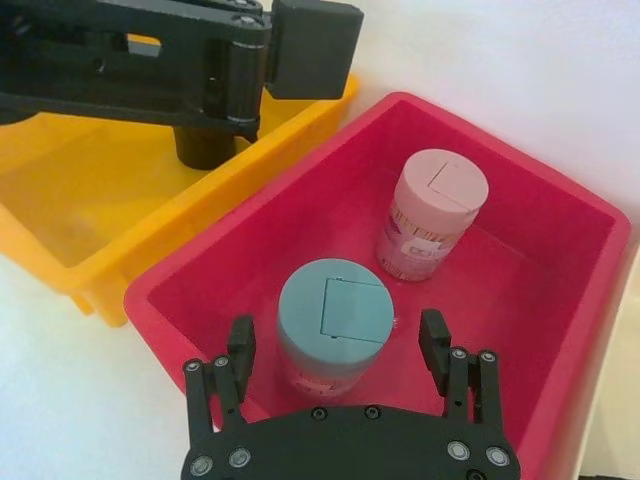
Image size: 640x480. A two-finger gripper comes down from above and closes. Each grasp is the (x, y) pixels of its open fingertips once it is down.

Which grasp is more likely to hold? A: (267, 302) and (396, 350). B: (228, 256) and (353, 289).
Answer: A

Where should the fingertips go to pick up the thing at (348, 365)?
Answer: [[259, 309], [398, 359]]

